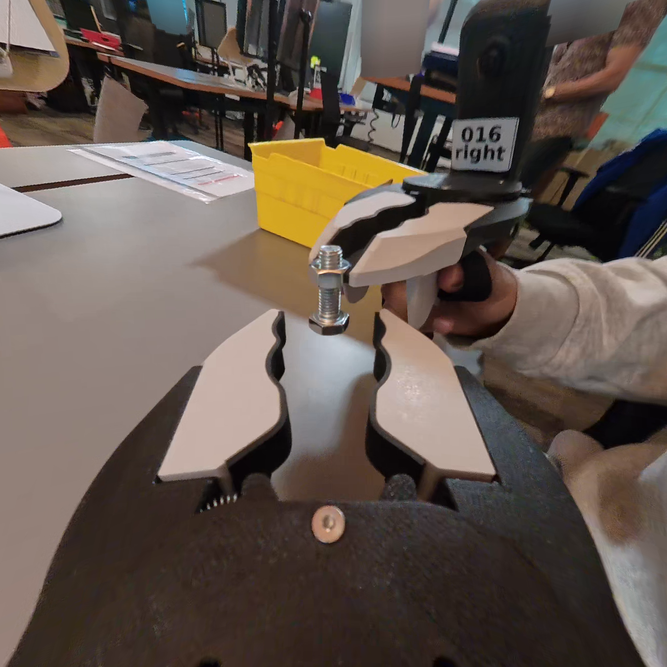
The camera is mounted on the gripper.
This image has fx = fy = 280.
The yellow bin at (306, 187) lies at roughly 0.34 metres from the camera.
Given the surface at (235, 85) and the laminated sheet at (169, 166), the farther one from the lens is the surface at (235, 85).
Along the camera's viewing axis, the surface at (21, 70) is 0.25 metres out.
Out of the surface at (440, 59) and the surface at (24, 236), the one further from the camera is the surface at (440, 59).
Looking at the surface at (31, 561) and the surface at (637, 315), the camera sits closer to the surface at (31, 561).
